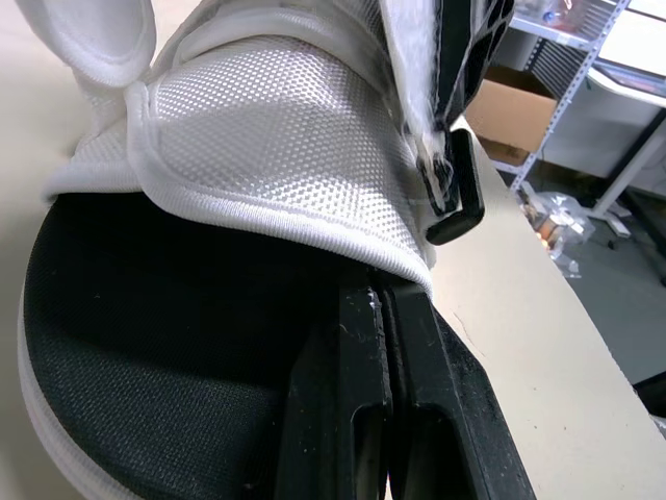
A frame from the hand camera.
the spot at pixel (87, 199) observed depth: 9.3 cm
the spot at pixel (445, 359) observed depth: 6.1 cm
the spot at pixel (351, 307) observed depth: 7.1 cm
